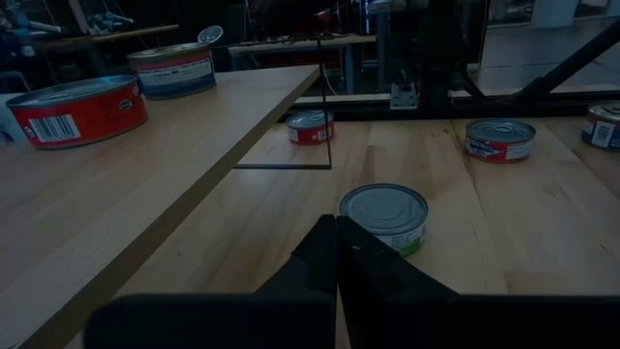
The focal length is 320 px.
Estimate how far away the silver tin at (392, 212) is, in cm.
32.4
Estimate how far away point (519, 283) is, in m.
0.25
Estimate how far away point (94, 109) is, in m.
0.22
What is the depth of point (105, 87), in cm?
24.0
